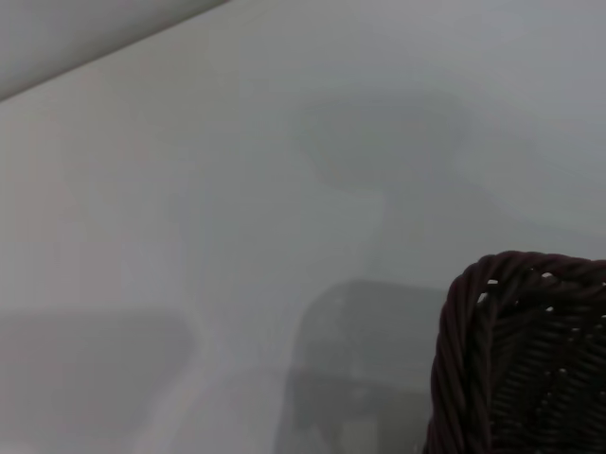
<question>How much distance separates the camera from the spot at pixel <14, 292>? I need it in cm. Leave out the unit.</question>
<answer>27.3</answer>
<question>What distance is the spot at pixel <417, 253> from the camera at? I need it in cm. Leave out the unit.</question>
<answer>28.1</answer>
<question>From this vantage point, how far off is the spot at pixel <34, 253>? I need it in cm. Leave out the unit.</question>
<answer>28.1</answer>
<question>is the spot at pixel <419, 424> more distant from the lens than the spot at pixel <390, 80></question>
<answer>no</answer>
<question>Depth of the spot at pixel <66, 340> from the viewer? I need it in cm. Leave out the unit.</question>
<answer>26.6</answer>
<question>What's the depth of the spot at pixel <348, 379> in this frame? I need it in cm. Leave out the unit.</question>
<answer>25.8</answer>
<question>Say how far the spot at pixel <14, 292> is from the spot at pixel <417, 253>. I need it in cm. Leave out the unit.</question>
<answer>19.2</answer>
